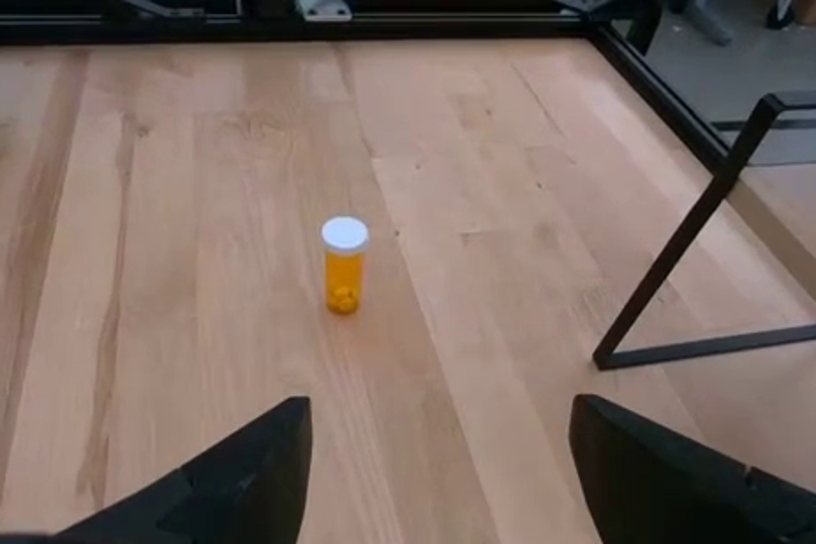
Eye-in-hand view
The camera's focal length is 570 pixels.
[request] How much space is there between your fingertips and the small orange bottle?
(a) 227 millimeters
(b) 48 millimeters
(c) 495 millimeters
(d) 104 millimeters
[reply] (a)
